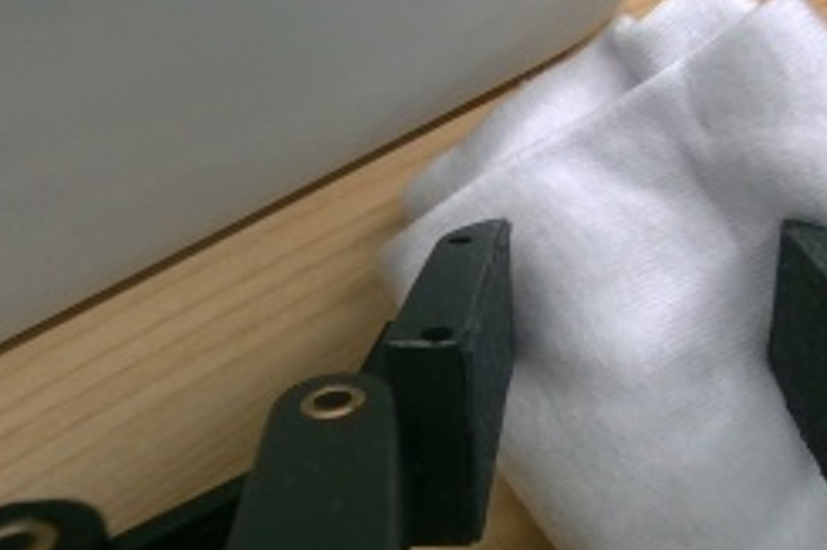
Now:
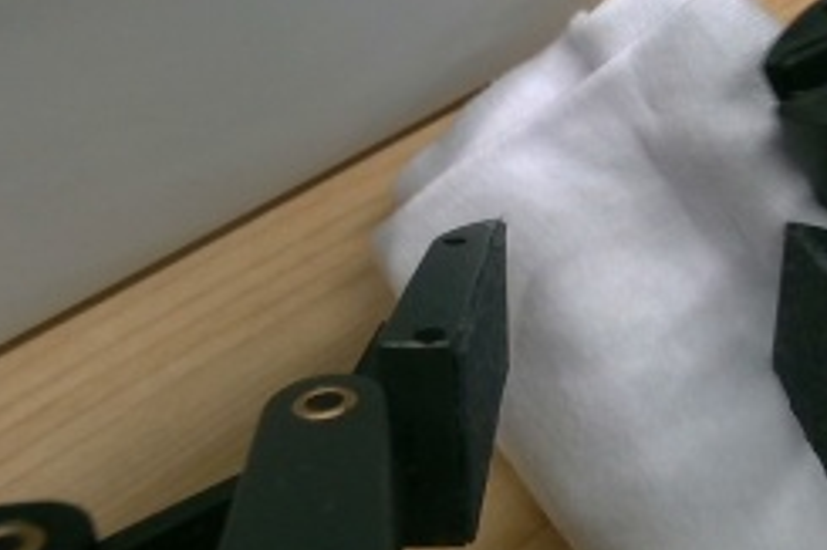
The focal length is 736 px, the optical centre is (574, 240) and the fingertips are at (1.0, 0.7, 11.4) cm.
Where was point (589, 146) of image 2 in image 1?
[631, 162]
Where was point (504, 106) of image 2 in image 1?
[536, 113]
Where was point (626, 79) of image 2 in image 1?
[676, 93]
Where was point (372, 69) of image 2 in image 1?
[380, 65]
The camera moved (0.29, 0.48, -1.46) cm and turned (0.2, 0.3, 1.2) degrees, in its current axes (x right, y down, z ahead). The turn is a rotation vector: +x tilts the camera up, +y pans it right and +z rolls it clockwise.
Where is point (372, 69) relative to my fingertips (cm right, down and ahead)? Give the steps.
In image 1: (380, 65)
Lens distortion: small
Corrected for the turn = (380, 65) rotated by (-0.2, -0.3, -1.2) degrees = (372, 72)
Disparity in y = 72 - 69 = 3 px, too small to triangulate
Depth by eye ≈ 18.2 cm
Right of the camera = (x - centre x) * depth / focal length = (372 - 574) * 18.2 / 736 = -5.0 cm
Down from the camera = (y - centre y) * depth / focal length = (69 - 240) * 18.2 / 736 = -4.2 cm
Offset = (right, down, depth) - fingertips = (-5.0, -4.2, 18.2) - (1.0, 0.7, 11.4) = (-6.0, -4.9, 6.8) cm
Between the fingers? no
